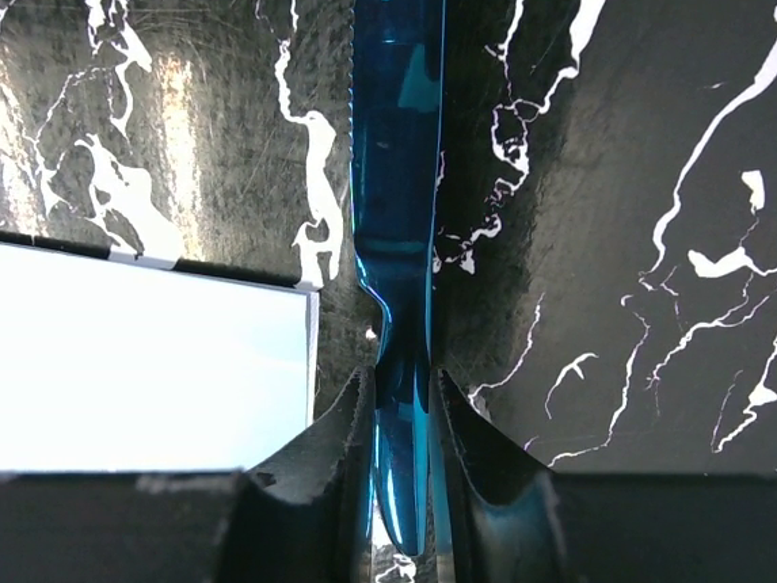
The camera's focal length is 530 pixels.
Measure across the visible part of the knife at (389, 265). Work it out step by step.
Real size ≈ 1.8 cm
Endpoints: (357, 265), (430, 267)
Apparent size = √((430 - 357)² + (267 - 265)²) = 73 px
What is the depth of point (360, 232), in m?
0.13
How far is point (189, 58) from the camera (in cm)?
12.6
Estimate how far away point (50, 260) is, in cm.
15.7
